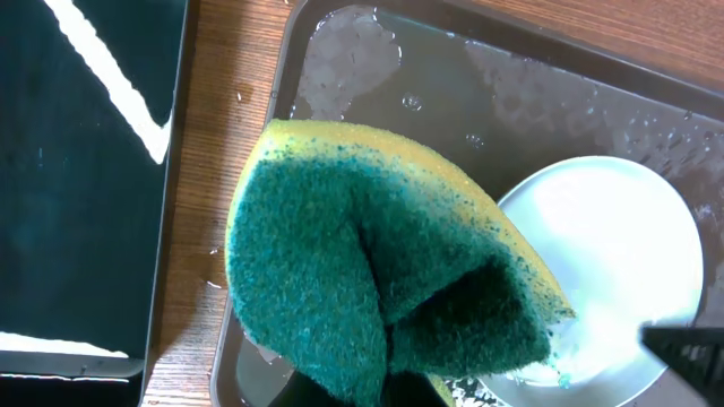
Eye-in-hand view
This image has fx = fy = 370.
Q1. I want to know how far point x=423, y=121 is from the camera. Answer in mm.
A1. 233mm.

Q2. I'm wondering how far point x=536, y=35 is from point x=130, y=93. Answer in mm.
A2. 247mm.

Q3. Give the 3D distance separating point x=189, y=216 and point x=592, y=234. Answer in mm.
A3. 265mm.

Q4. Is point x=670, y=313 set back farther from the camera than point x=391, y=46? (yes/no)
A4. Yes.

